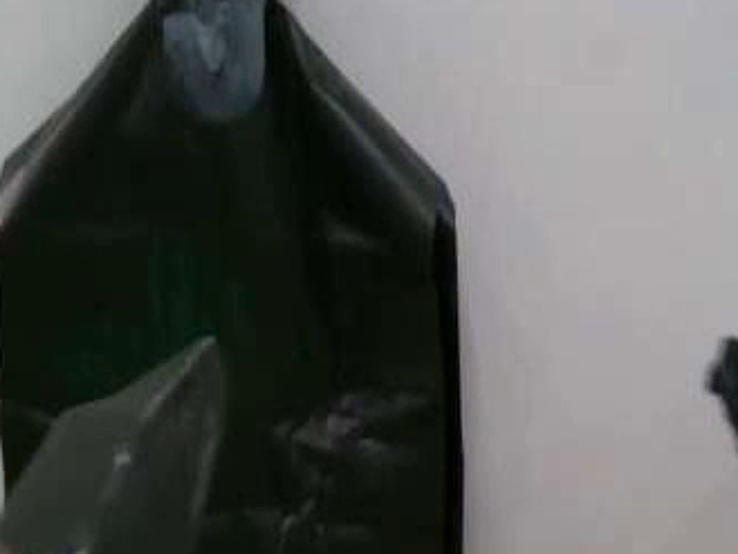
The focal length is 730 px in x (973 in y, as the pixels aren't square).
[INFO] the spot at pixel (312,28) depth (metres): 0.500
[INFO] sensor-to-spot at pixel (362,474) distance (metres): 0.499
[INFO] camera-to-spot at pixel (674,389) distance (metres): 0.521
